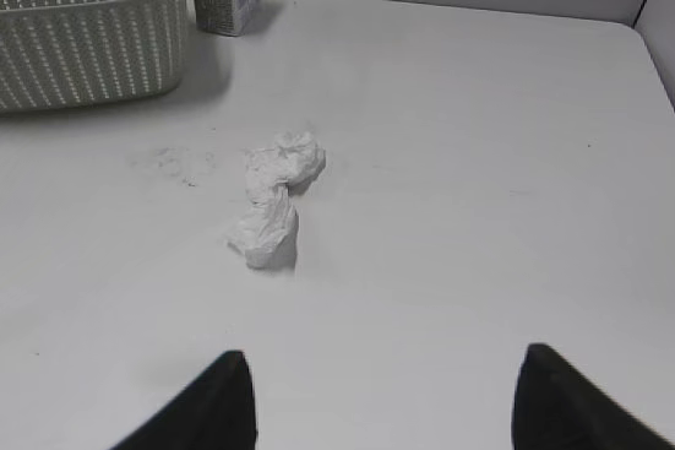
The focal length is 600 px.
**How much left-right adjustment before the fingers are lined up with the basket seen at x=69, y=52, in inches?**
About 8.9 inches left, I think.

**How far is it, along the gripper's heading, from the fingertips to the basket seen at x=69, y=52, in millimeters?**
377 millimeters along the approach axis.

